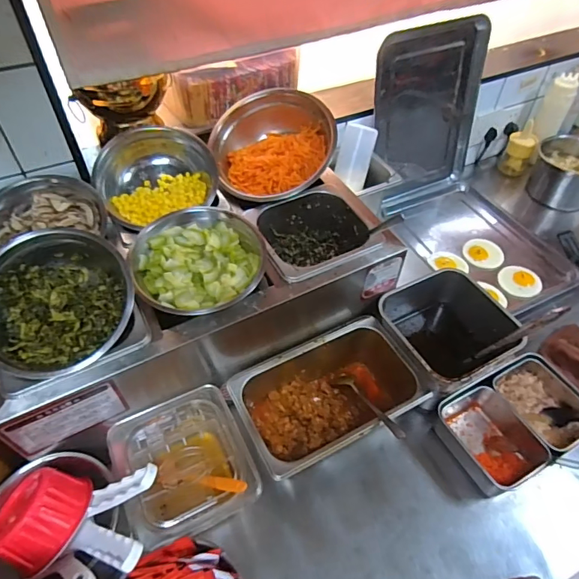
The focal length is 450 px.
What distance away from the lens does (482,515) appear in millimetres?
630

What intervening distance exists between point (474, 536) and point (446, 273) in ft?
1.30

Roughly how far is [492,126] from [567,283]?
18.36 inches

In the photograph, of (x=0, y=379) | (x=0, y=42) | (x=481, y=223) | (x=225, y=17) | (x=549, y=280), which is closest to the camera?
(x=0, y=379)

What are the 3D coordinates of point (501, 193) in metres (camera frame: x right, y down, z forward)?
(0.575, -0.259, 1.221)

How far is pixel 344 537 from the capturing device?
603 mm

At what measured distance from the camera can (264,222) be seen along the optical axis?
0.72 metres

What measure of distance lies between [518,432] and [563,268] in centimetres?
44.6

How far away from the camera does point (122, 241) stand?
656 mm

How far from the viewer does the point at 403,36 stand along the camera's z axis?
86.7 cm

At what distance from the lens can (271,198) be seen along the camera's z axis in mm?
718

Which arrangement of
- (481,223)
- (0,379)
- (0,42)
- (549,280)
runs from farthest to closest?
1. (481,223)
2. (549,280)
3. (0,42)
4. (0,379)

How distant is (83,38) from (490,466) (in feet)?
2.73

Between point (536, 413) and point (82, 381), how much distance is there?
66.9 cm

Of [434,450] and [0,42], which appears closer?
[0,42]

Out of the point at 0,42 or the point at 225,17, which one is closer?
the point at 0,42

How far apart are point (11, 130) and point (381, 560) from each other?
30.86 inches

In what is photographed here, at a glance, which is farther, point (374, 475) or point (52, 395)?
point (374, 475)

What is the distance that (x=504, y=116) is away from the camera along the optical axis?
3.737ft

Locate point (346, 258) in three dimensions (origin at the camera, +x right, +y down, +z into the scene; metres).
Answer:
(0.081, -0.045, 0.643)

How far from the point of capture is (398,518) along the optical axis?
62.5 centimetres

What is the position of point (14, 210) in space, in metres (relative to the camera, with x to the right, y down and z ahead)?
(-0.415, -0.119, 0.679)

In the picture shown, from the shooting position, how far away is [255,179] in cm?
73.5
